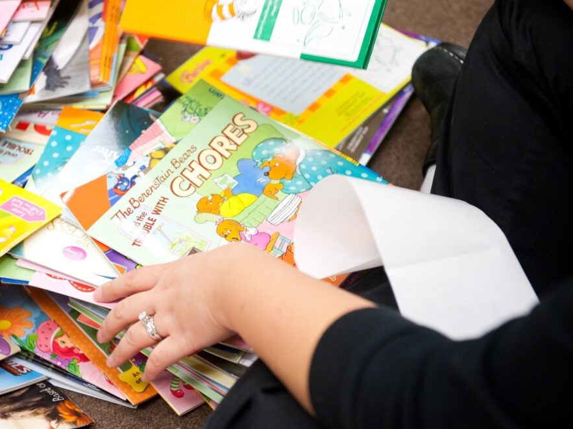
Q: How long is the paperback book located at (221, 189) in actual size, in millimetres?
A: 203
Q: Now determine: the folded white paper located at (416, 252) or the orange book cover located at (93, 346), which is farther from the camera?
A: orange book cover
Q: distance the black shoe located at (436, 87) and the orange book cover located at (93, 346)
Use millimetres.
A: 383
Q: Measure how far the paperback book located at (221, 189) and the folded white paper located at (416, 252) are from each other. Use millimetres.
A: 211
